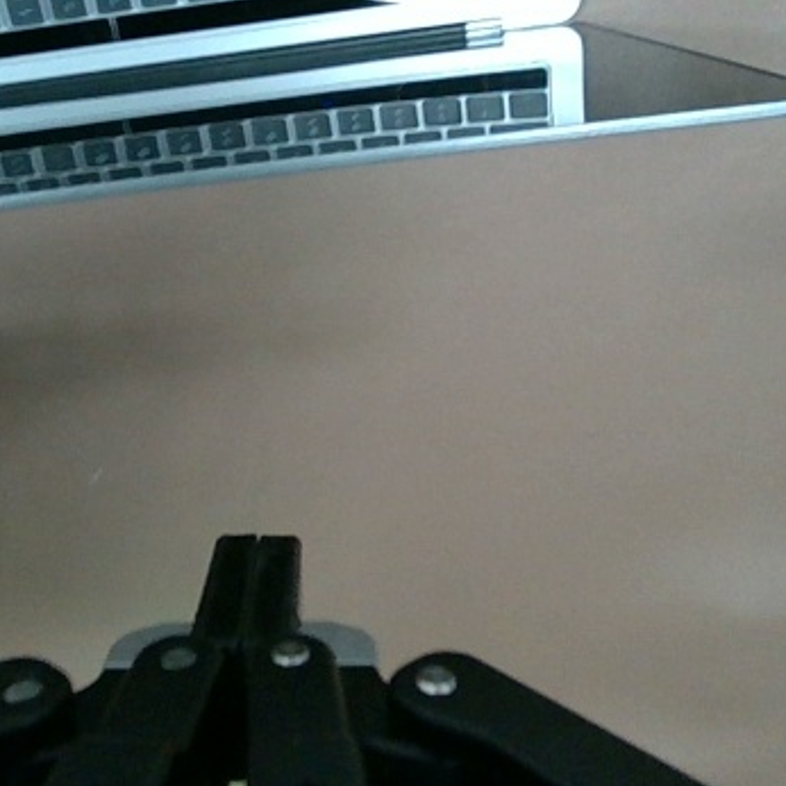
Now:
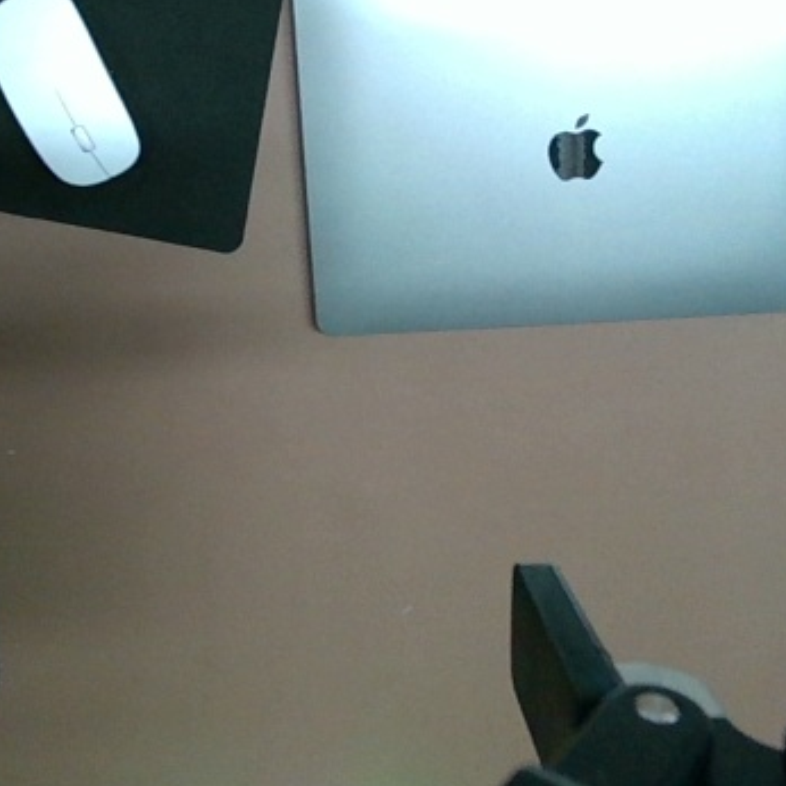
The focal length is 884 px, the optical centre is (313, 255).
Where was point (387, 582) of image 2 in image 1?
[62, 444]
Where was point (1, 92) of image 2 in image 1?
out of view
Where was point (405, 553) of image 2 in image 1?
[77, 404]
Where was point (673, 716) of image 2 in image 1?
on the gripper
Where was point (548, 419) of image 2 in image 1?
[228, 210]
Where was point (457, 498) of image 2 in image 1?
[129, 327]
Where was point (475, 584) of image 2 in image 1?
[176, 438]
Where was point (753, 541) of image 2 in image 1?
[527, 357]
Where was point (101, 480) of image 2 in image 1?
out of view
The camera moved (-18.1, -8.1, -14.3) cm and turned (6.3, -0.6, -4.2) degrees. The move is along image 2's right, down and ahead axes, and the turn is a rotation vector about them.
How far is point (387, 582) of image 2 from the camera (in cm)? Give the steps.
Same point in image 1: (62, 444)
Lens distortion: small
Without the rotation = (62, 444) rotated by (-6.3, 0.6, 4.2) degrees = (48, 528)
Parallax in x = 48 − 387 = -339 px
Pixels from centre = 48 − 313 = -265 px
Depth = (focal length × move right − pixels from centre × move ahead) ÷ parallax = (884 × (-18.1) − (-265) × (-14.3)) ÷ (-339) = (-16000.4 − 3789.5) ÷ (-339) = -19789.9 ÷ (-339) = 58.4 cm
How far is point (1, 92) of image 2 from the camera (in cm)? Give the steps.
Same point in image 1: out of view, so can't triangulate
Estimated depth ≈ 50.3 cm
